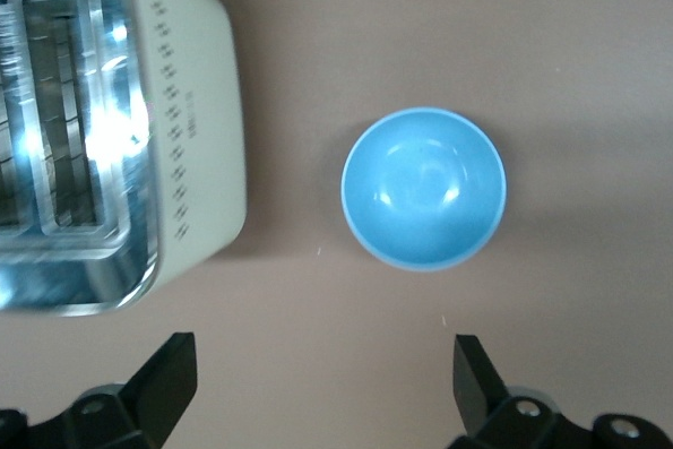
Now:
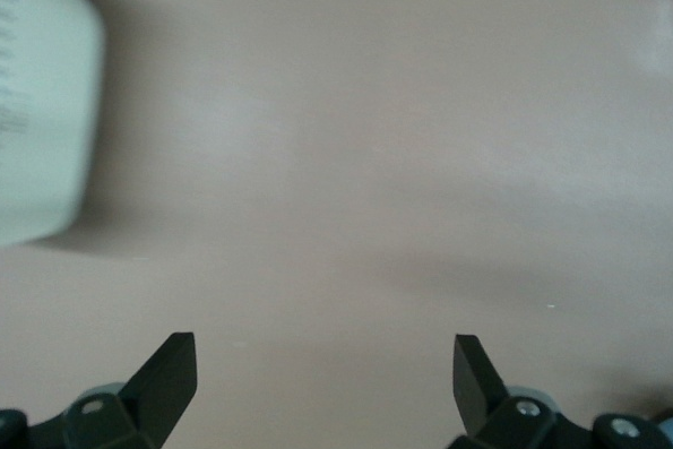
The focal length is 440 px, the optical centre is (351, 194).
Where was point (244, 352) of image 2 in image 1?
[446, 329]
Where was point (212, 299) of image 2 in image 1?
[399, 279]
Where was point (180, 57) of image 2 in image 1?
[312, 28]
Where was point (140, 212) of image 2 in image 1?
[306, 202]
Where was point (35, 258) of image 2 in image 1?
[214, 271]
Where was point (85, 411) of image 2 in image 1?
on the gripper
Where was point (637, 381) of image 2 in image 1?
out of view
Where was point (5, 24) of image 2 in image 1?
[167, 20]
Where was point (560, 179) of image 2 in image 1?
out of view
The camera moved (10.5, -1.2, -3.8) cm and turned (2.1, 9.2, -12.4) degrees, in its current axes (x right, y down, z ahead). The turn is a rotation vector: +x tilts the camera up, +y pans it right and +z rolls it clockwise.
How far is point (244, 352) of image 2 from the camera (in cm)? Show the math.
Same point in image 1: (446, 329)
Lens distortion: small
Corrected for the turn = (446, 329) rotated by (-2.1, -9.2, 12.4) degrees = (343, 354)
Disparity in x = 343 - 244 = 99 px
Pixels from centre = 343 - 351 = -8 px
Depth = (focal length * move right - pixels from centre * move ahead) / disparity = (440 * 10.5 - (-8) * (-3.8)) / 99 = (4620 - 30.4) / 99 = 4589.6 / 99 = 46.4 cm
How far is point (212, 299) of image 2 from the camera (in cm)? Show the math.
Same point in image 1: (399, 279)
Lens distortion: small
Corrected for the turn = (399, 279) rotated by (-2.1, -9.2, 12.4) degrees = (308, 296)
Disparity in x = 308 - 212 = 96 px
Pixels from centre = 308 - 351 = -43 px
Depth = (focal length * move right - pixels from centre * move ahead) / disparity = (440 * 10.5 - (-43) * (-3.8)) / 96 = (4620 - 163.4) / 96 = 4456.6 / 96 = 46.4 cm
